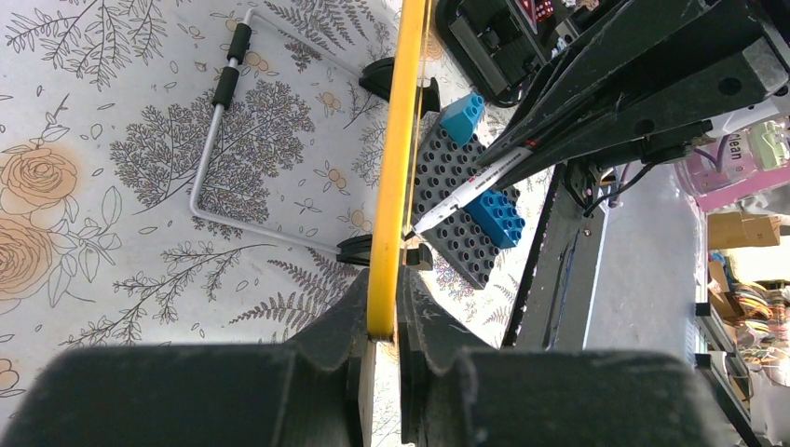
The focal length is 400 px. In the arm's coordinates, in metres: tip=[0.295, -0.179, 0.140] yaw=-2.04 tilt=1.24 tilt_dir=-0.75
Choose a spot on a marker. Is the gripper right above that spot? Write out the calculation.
Marker: at (483, 179)
Spot straight below the gripper: (263, 301)
Gap right in the picture ≈ 0.069 m
Gap up in the picture ≈ 0.059 m
Picture right, in the arm's axes = (cos(yaw), sin(yaw)) = (cos(-2.04), sin(-2.04)) = (-0.452, -0.892)
Picture up, in the arm's axes = (-sin(yaw), cos(yaw)) = (0.892, -0.452)
Move = gap right × picture right + gap up × picture up = 0.069 × (-0.452, -0.892) + 0.059 × (0.892, -0.452) = (0.021, -0.088) m
Target = tip + move = (0.295, -0.179) + (0.021, -0.088) = (0.316, -0.267) m
Distance to move = √(0.021² + (-0.088)²) = 0.090 m
Lined up (within 0.02 m)? 0.090 ≥ 0.02, so no
